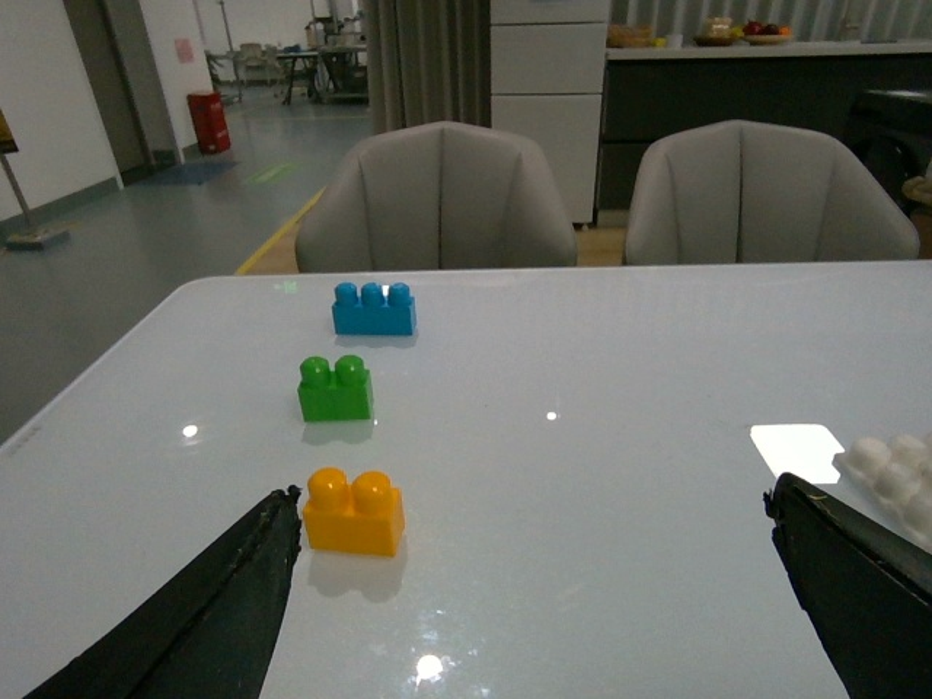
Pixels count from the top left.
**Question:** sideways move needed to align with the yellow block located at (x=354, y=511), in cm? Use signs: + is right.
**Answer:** -8.4

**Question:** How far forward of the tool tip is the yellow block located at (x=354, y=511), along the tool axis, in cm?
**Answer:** 21.2

